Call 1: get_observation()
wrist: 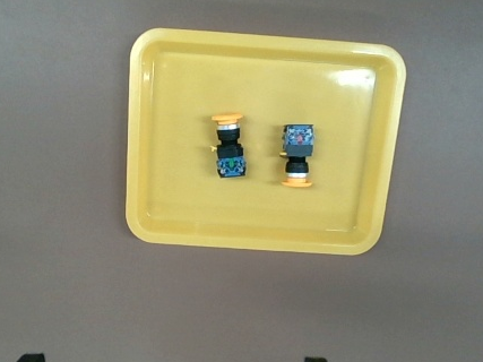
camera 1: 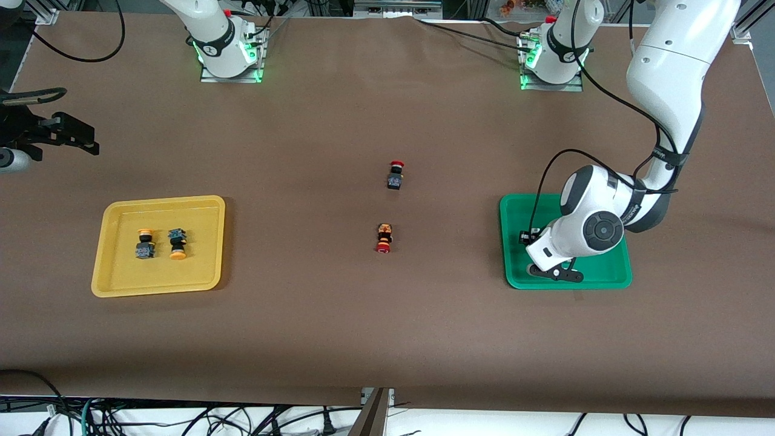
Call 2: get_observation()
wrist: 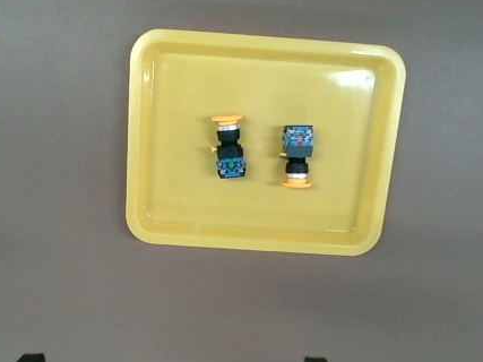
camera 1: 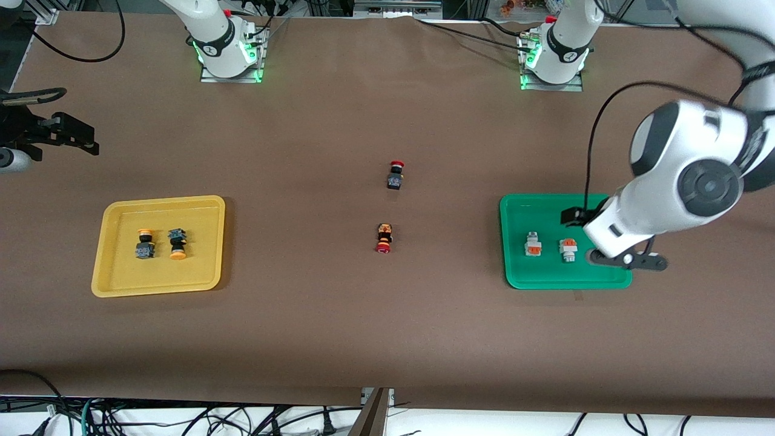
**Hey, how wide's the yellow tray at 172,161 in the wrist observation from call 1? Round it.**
0.34 metres

